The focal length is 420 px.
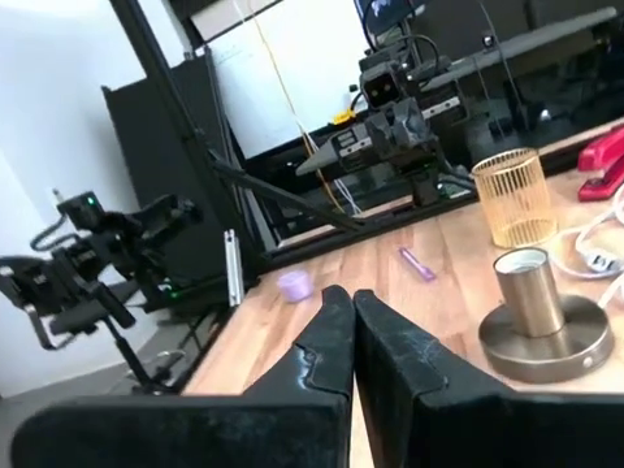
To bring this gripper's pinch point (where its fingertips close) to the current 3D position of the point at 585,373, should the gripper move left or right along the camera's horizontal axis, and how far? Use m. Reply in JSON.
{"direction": "right", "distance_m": 0.189}

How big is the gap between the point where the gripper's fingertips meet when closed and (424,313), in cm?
38.3

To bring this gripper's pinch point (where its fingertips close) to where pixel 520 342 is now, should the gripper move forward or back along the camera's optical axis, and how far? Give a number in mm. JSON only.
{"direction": "forward", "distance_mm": 224}

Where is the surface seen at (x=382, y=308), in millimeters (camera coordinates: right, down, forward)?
(16, 16, 92)

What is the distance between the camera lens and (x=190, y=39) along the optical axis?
10.621ft

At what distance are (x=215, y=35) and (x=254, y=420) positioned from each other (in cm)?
348.4

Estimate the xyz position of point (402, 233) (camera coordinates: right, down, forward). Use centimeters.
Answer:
(15.6, -0.1, 72.9)

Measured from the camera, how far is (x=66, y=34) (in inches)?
112.16

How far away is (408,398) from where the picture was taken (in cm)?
6.1

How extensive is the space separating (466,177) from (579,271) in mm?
352

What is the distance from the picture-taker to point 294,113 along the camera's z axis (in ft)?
10.277

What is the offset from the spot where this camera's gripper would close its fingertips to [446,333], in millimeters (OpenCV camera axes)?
(123, 80, 310)

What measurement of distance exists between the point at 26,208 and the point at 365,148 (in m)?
2.654

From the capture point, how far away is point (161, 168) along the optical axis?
106.46 inches

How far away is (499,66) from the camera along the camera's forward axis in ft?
3.111

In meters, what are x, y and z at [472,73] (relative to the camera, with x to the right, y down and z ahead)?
(0.366, -0.366, 0.957)

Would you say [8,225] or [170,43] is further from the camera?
[170,43]

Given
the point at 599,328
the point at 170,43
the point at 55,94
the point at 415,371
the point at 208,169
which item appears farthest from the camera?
the point at 170,43

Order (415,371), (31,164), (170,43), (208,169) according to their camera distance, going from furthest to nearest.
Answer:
1. (170,43)
2. (31,164)
3. (208,169)
4. (415,371)

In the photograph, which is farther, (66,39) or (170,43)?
(170,43)

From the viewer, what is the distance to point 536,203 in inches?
19.77

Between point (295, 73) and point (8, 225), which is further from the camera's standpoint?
point (295, 73)

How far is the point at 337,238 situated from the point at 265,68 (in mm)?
2584

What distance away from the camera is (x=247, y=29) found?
9.812 ft

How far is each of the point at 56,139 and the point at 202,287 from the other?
242.4 cm

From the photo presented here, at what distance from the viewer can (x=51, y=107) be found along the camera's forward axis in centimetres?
270.7

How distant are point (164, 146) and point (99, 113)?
0.702 metres
